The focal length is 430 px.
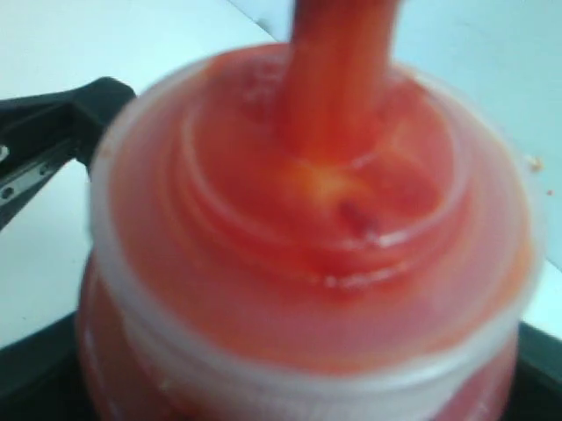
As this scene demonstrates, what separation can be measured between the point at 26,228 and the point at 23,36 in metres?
0.307

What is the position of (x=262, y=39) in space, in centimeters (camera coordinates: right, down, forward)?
(-2.6, -22.5, 63.9)

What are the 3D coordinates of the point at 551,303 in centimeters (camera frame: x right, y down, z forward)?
(24.8, 10.2, 39.9)

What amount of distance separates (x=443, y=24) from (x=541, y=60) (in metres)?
0.090

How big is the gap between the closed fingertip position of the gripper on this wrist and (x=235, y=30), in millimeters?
594

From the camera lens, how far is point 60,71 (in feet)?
1.625

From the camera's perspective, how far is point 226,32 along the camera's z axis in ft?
2.080

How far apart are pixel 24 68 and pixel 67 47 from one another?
2.55 inches

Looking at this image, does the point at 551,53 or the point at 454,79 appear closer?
the point at 551,53

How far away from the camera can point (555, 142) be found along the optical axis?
0.351 m

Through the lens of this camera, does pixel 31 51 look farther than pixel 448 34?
Yes

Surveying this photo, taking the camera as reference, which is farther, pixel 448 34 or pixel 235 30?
pixel 235 30

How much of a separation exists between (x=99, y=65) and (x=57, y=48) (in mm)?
59

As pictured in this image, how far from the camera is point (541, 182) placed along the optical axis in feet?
1.247

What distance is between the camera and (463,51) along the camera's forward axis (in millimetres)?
375

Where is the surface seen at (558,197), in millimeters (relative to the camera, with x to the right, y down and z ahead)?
(238, 5, 373)

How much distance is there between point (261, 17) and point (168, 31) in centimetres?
13.8

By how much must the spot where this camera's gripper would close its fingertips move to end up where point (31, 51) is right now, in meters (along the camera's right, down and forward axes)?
(-0.294, -0.200, 0.394)

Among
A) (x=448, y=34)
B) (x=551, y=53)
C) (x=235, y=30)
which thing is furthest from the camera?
(x=235, y=30)

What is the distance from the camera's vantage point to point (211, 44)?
60.3cm

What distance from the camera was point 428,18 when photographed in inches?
15.40

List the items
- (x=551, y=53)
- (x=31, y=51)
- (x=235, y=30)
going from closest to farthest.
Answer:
(x=551, y=53), (x=31, y=51), (x=235, y=30)

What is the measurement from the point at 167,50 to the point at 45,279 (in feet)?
1.149

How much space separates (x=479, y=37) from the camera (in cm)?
35.8

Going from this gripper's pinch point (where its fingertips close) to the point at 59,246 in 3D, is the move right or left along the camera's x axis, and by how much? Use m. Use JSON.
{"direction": "left", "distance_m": 0.176}

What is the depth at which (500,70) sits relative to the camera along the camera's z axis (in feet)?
1.165
